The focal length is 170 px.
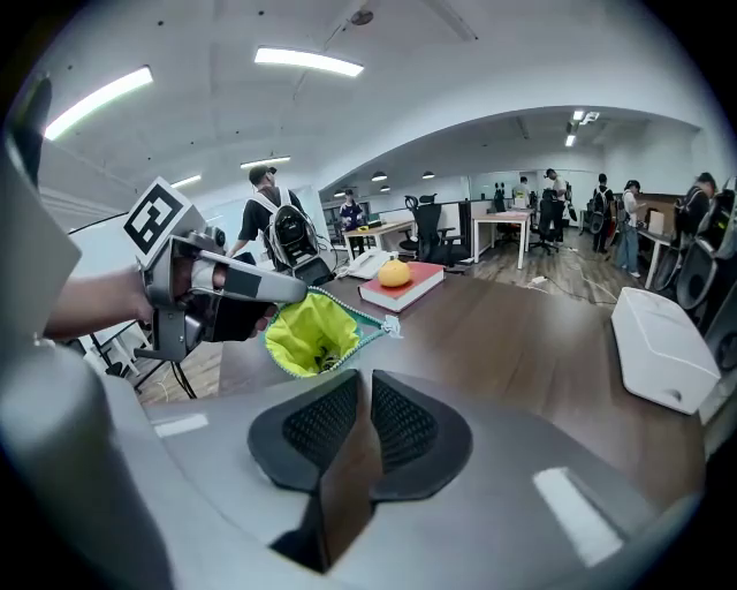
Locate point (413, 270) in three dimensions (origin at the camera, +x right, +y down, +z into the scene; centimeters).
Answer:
(16.1, -6.3, 61.0)

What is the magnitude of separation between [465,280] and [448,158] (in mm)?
5418

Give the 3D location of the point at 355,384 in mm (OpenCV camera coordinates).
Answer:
(-9, 61, 100)

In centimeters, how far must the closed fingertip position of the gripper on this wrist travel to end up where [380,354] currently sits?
25.2

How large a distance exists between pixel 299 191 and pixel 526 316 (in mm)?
5784

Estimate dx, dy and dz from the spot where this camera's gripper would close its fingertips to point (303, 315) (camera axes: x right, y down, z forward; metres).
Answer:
(-0.064, -0.023, 0.071)

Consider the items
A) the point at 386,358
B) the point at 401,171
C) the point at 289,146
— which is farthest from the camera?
the point at 401,171

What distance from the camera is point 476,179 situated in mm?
4208

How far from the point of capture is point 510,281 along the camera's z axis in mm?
1890

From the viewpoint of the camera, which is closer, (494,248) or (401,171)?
(494,248)

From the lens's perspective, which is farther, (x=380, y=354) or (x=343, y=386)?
(x=380, y=354)

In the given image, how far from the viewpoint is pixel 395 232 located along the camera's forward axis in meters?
3.09

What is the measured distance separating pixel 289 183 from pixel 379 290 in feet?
17.42

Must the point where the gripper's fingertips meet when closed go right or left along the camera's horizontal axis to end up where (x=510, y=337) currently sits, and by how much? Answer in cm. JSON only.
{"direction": "right", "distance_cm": 30.2}

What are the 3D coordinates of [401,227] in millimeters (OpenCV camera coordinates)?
(539, -1012, 2797)

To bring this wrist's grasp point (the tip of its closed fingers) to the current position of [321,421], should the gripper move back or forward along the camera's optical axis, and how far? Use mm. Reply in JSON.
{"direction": "back", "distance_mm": 37}

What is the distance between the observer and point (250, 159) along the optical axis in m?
3.25

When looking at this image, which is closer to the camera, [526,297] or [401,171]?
[526,297]

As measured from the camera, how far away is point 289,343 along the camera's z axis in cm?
17.2

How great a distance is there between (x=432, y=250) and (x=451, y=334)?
6.134 ft

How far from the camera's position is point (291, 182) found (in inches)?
168.80

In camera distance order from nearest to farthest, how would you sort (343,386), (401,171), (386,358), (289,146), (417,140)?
(343,386), (386,358), (417,140), (289,146), (401,171)

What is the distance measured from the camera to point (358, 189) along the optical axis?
5.19 metres

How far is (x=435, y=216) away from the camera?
7.927 feet

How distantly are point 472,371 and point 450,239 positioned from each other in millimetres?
1701

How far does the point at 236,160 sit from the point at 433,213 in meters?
4.75

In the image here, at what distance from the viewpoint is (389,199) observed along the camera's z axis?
522.7 cm
